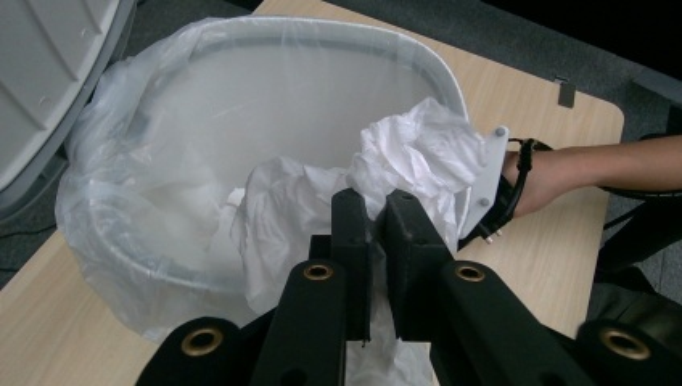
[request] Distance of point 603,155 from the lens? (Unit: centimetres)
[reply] approximately 34.9 cm
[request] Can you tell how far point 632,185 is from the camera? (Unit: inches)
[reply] approximately 13.9 in
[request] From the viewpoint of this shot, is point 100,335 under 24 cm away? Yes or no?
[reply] no
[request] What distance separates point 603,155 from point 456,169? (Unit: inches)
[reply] approximately 12.4 in
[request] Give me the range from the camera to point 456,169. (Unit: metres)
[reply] approximately 0.130 m
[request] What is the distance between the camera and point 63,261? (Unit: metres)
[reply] approximately 0.407 m
